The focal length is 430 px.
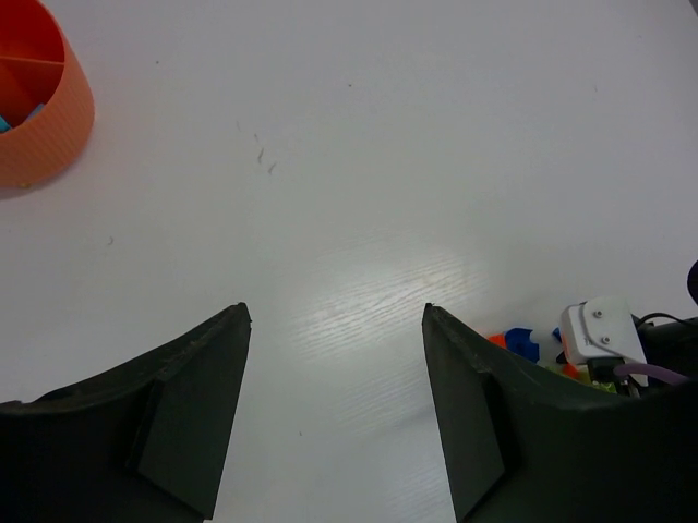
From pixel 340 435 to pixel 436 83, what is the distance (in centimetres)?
41.6

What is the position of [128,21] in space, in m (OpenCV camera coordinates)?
(-0.235, -0.252, 0.442)

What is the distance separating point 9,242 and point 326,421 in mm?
319

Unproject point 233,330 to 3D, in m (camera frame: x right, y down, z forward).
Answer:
(-0.037, 0.021, 0.133)

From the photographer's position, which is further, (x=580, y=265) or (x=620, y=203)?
(x=620, y=203)

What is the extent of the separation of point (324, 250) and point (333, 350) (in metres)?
0.10

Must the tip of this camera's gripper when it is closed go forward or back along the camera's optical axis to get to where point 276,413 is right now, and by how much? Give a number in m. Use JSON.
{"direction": "forward", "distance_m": 0.235}

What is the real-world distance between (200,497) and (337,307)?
1.049 ft

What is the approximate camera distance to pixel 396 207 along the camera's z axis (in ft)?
1.52

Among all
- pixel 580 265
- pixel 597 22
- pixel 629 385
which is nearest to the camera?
pixel 629 385

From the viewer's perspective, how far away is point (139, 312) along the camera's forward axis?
37.7 cm

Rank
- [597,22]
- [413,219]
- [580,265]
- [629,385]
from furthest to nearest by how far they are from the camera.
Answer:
[597,22] > [580,265] > [413,219] > [629,385]

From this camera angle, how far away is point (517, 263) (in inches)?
19.12

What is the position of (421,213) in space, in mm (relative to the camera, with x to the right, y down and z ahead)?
(75, -54, 471)

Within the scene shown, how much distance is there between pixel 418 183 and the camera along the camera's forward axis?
47.9 centimetres

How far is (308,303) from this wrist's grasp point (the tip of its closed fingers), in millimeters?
270

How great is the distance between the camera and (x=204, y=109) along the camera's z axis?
1.438ft

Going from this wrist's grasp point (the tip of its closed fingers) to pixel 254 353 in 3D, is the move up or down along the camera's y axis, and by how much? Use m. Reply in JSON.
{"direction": "down", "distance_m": 0.066}

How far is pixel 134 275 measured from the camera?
383mm

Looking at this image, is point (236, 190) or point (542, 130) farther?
point (542, 130)

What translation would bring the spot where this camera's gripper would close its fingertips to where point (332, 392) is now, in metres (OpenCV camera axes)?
(-0.013, 0.104, 0.252)

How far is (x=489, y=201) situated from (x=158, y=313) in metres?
0.37

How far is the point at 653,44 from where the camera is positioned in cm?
64.1

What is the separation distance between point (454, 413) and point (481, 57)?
55.5 centimetres

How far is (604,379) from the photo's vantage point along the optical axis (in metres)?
0.30

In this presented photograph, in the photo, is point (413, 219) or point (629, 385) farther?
point (413, 219)

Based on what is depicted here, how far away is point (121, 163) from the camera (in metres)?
0.40
